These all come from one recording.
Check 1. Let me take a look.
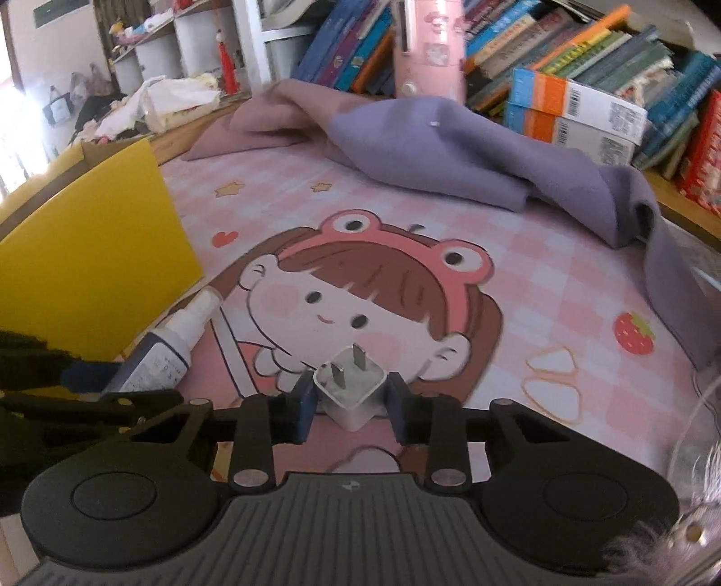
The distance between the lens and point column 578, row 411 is 14 cm.
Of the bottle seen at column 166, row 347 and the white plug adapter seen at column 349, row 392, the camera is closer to the white plug adapter.
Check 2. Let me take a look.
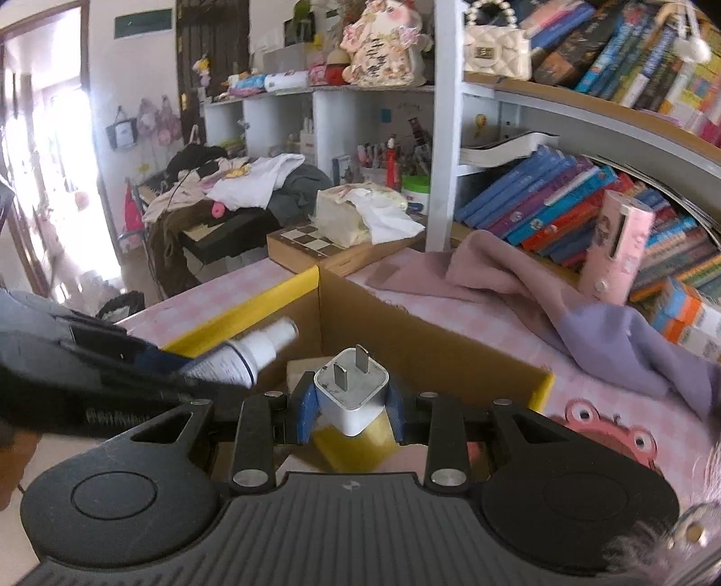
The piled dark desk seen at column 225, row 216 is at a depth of 70 cm.
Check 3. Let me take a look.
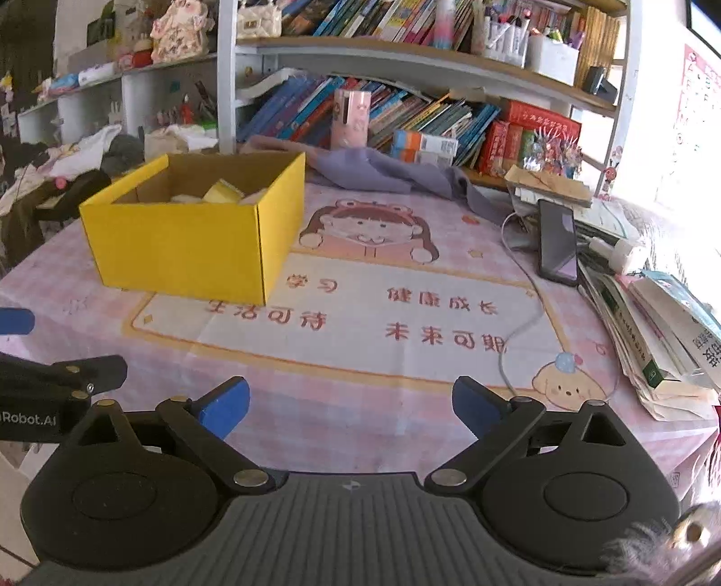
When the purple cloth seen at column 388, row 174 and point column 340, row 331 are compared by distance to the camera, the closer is point column 340, row 331.
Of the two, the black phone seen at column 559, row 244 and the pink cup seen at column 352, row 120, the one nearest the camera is the black phone.
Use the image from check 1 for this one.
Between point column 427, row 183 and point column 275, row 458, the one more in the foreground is point column 275, row 458.
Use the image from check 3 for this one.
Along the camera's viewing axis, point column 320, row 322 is 34 cm out.
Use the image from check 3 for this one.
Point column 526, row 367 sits 31 cm from the camera.
